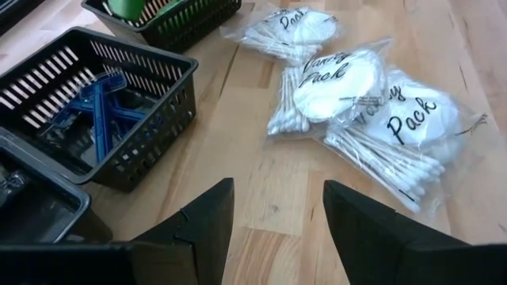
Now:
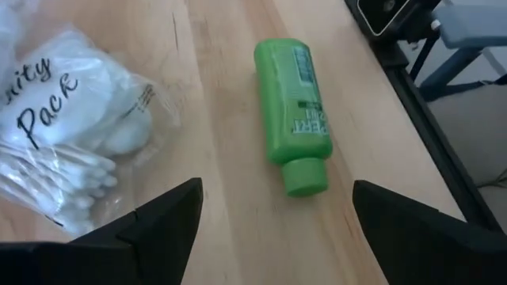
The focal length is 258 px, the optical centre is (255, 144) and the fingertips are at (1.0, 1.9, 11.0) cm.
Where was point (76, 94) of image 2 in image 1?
[436, 112]
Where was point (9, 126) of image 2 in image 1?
[374, 126]
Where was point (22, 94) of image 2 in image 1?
[385, 107]
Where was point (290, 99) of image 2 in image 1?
out of view
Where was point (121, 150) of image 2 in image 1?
[442, 160]
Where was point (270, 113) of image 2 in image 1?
out of view
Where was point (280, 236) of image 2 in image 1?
out of view
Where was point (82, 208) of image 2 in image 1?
[420, 194]
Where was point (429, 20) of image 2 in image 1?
out of view
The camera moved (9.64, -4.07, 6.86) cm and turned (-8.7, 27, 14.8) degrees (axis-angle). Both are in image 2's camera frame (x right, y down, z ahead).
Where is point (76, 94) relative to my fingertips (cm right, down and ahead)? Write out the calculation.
In image 1: (436, 112)
Lens distortion: small
Corrected for the turn = (436, 112) rotated by (8.7, -27, -14.8) degrees = (280, 55)
Shift in x = 280 - 76 = 204 px
Pixels from centre = 280 - 255 = 25 px
Depth = (focal length · move right - pixels from centre · move ahead) / shift = (258 · 9.64 - 25 · 6.86) / 204 = (2487.12 - 171.5) / 204 = 2315.62 / 204 = 11.4 cm
Right of the camera = (x - centre x) · depth / focal length = (76 - 255) · 11.4 / 258 = -7.9 cm
Down from the camera = (y - centre y) · depth / focal length = (94 - 144) · 11.4 / 258 = -2.2 cm
Offset = (right, down, depth) - fingertips = (-7.9, -2.2, 11.4) - (1.0, 1.9, 11.0) = (-8.9, -4.1, 0.4) cm
Between the fingers? no
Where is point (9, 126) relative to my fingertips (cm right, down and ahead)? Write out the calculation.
In image 1: (374, 126)
Lens distortion: small
Corrected for the turn = (374, 126) rotated by (8.7, -27, -14.8) degrees = (234, 76)
Shift in x = 234 - 9 = 225 px
Pixels from centre = 234 - 255 = -21 px
Depth = (focal length · move right - pixels from centre · move ahead) / shift = (258 · 9.64 - (-21) · 6.86) / 225 = (2487.12 - (-144.06)) / 225 = 2631.18 / 225 = 11.7 cm
Right of the camera ≈ -11.4 cm
Down from the camera ≈ -0.9 cm
Offset = (right, down, depth) - fingertips = (-11.4, -0.9, 11.7) - (1.0, 1.9, 11.0) = (-12.4, -2.8, 0.7) cm
Between the fingers? no
